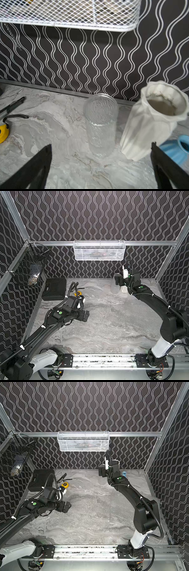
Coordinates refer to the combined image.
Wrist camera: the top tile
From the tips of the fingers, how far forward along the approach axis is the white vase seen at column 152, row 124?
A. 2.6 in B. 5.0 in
A
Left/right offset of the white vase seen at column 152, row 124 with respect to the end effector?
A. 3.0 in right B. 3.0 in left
A
